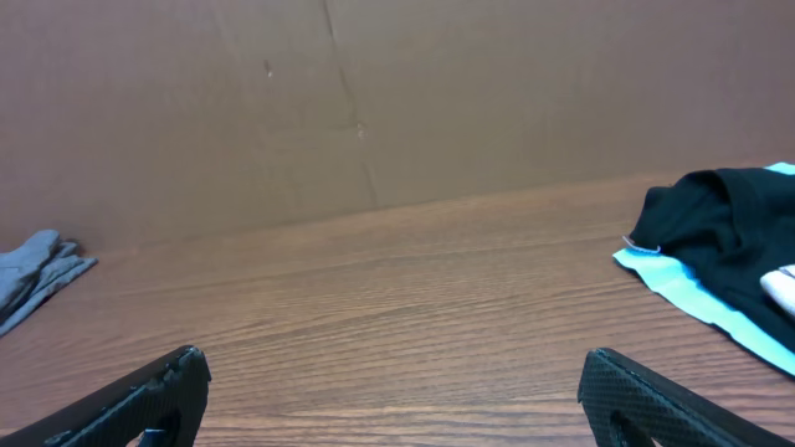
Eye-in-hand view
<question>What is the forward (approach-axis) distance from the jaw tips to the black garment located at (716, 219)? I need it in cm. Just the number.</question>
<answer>25.4</answer>
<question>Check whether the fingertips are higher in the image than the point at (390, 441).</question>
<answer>yes</answer>
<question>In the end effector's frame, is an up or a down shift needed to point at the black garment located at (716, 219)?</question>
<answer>down</answer>
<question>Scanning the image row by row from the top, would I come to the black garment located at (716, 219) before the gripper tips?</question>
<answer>yes</answer>
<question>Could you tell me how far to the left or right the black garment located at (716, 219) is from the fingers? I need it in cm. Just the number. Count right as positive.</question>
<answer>+28.5</answer>
